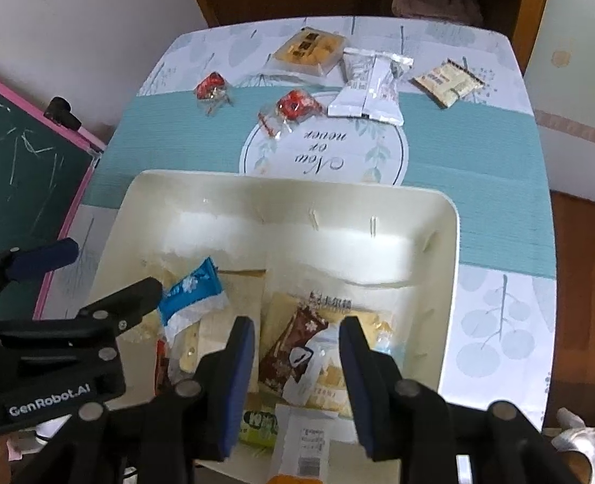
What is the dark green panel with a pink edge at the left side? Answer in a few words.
A chalkboard
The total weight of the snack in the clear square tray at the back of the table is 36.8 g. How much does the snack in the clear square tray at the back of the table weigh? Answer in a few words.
36.8 g
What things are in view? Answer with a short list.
Bin, snack packets, table, tablecloth, chalkboard, gripper
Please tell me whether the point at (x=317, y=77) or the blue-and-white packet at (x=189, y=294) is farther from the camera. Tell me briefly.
Probably the point at (x=317, y=77).
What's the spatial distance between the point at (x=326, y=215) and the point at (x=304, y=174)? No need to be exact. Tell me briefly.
8 centimetres
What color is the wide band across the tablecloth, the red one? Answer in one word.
Teal
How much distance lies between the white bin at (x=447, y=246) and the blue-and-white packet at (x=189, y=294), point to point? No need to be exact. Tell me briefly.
My estimate is 22 centimetres.
